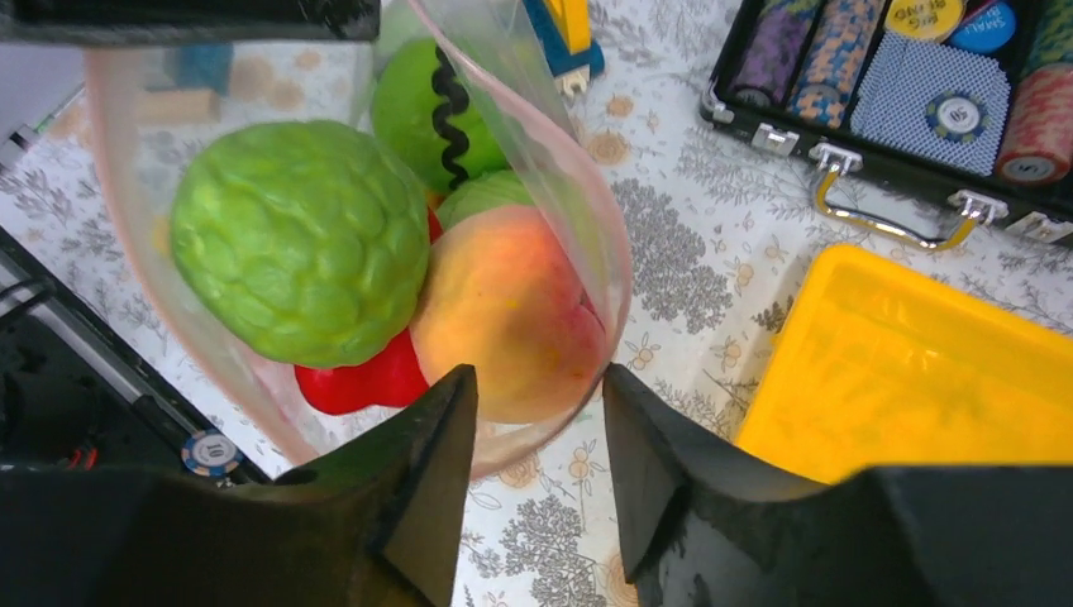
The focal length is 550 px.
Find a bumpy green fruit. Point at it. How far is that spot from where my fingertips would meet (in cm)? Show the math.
Where the fingertips would meet: at (538, 377), depth ~ 14.9 cm
Bumpy green fruit: at (300, 215), depth ~ 13.9 cm
Forward = object depth - fingertip depth = 13.9 - 14.9 = -1.0 cm
Right of the fingertips ~ -6.1 cm
Down from the fingertips ~ -4.2 cm
Distance = sqrt(forward**2 + right**2 + down**2) = sqrt((-1.0)**2 + (-6.1)**2 + (-4.2)**2) = 7.5 cm
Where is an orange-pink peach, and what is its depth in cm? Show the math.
Location: (504, 319)
Edges: (453, 228), (546, 418)
Size in the image = sqrt((546 - 453)**2 + (418 - 228)**2) = 212 px
True size ~ 7.0 cm
Depth = focal length * true size / size in the image = 550 * 7.0 / 212 = 18.2 cm
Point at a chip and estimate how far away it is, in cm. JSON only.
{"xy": [210, 452], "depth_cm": 39.6}
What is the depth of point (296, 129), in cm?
15.1
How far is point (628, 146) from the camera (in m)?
0.43
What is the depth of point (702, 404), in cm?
37.6
